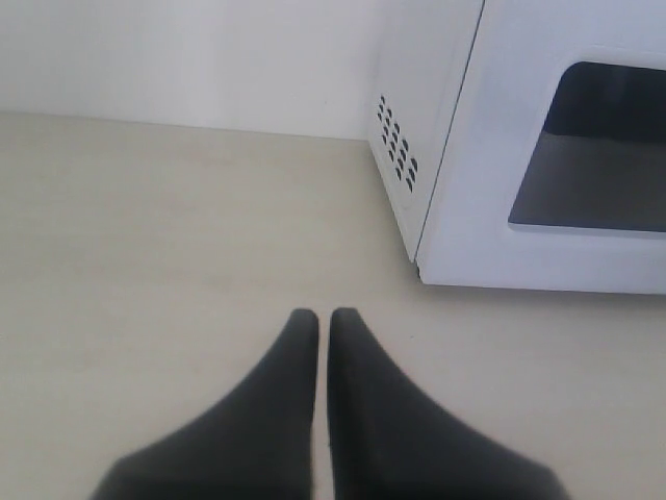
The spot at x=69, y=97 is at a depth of twenty-five inches.
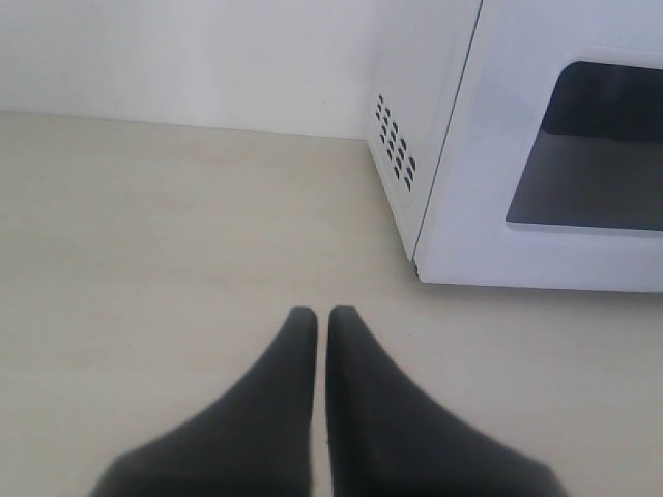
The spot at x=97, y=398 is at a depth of twelve inches.
